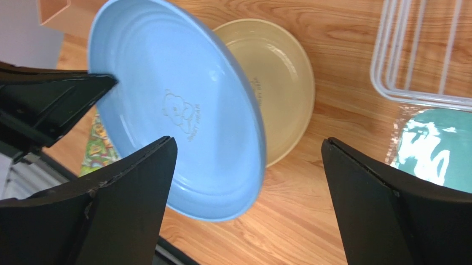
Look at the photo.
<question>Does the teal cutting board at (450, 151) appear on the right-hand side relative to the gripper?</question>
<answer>yep</answer>
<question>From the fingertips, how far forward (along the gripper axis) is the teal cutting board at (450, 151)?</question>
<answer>about 6.0 centimeters</answer>
